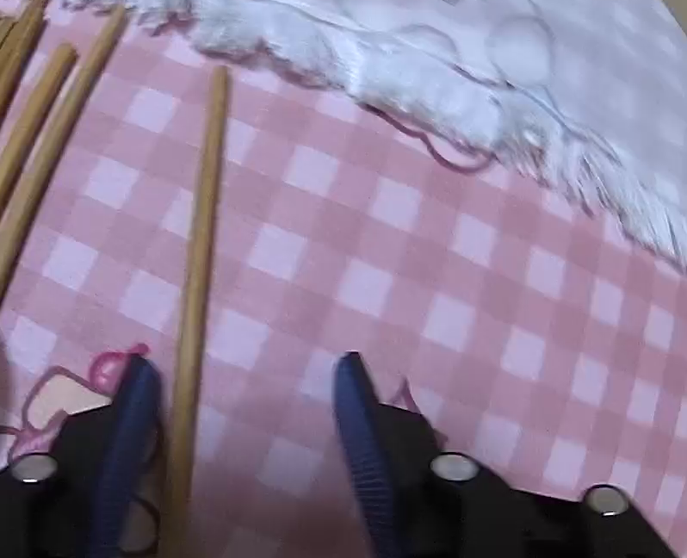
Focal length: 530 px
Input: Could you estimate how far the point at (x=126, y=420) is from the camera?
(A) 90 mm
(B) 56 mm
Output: (A)
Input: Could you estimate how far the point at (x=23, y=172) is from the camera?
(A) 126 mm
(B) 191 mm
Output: (A)
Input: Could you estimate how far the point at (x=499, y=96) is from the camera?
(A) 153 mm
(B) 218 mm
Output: (A)
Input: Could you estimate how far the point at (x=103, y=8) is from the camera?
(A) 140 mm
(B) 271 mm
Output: (A)
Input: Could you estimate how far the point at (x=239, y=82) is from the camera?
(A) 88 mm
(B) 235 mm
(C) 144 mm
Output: (C)
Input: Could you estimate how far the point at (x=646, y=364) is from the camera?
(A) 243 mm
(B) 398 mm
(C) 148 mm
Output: (C)
